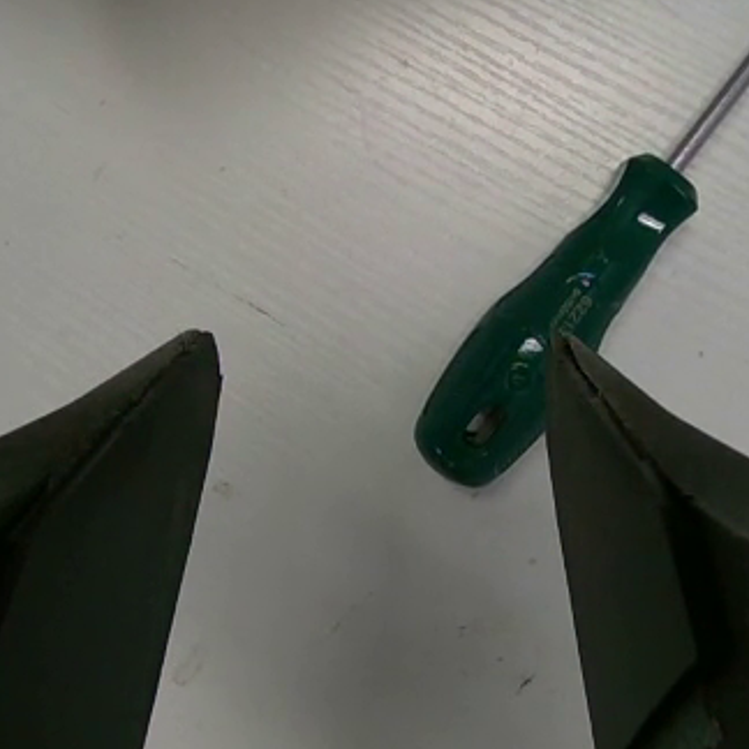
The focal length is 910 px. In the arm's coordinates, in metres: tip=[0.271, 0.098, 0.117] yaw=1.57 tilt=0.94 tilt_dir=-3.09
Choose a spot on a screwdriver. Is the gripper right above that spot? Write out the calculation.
Screwdriver: at (479, 419)
Where the gripper would land: (419, 334)
Gap right in the image ~ 0.017 m
Gap up in the image ~ -0.020 m
Image right, in the arm's axes = (cos(yaw), sin(yaw)) = (cos(1.57), sin(1.57)) = (0.001, 1.000)
Image up, in the arm's axes = (-sin(yaw), cos(yaw)) = (-1.000, 0.001)
Move = gap right * image right + gap up * image up = 0.017 * (0.001, 1.000) + (-0.020) * (-1.000, 0.001) = (0.020, 0.017) m
New position = tip + move = (0.271, 0.098) + (0.020, 0.017) = (0.291, 0.115) m
Length of the move = sqrt(0.020**2 + 0.017**2) = 0.026 m
Lined up (within 0.02 m)? 0.026 >= 0.02, so no
